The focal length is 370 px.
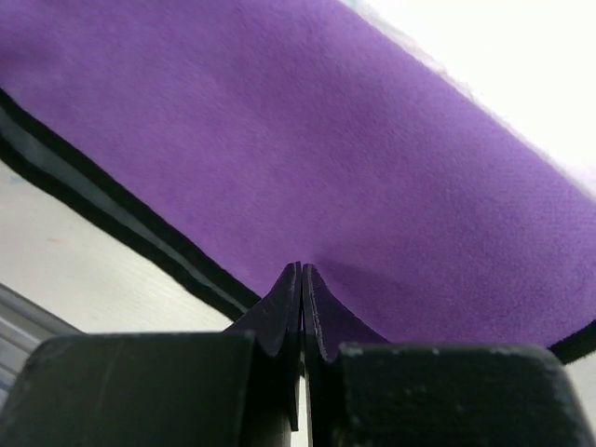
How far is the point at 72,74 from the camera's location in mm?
173

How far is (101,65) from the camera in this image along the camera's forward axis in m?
0.167

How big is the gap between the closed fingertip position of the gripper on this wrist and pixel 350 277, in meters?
0.028

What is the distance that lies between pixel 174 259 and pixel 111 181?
5.0 cm

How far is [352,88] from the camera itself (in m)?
0.137

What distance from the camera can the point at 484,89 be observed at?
0.131 meters

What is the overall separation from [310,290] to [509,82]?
102mm

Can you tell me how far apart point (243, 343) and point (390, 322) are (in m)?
0.144

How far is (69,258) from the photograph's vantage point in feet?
0.701

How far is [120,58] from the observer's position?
164 millimetres

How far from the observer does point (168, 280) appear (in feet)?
0.653

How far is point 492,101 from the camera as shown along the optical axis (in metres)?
0.132

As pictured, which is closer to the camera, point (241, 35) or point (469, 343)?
point (469, 343)

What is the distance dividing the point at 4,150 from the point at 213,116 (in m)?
0.127

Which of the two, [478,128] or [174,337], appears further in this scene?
[478,128]

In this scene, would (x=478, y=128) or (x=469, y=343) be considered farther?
(x=478, y=128)

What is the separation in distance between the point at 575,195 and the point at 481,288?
0.158ft

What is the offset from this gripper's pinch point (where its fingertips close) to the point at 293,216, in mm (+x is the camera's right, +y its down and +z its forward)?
(-4, -24, 17)

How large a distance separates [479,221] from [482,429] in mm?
124

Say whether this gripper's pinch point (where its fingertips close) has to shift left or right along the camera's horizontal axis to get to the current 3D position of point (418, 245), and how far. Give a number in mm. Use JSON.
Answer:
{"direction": "right", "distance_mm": 48}

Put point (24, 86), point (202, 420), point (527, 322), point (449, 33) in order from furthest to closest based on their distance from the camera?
point (24, 86), point (527, 322), point (449, 33), point (202, 420)

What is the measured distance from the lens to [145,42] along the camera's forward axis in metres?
0.158

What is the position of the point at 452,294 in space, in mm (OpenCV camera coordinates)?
(62, 28, 154)

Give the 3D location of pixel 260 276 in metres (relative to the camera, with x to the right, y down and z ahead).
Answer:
(-0.022, 0.023, 0.182)

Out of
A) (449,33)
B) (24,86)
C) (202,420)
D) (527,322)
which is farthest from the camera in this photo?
(24,86)

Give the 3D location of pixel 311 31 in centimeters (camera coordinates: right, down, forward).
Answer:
(0.2, -7.3, 13.5)

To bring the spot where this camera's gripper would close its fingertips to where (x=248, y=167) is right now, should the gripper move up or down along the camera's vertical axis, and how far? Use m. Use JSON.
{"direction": "up", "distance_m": 0.046}
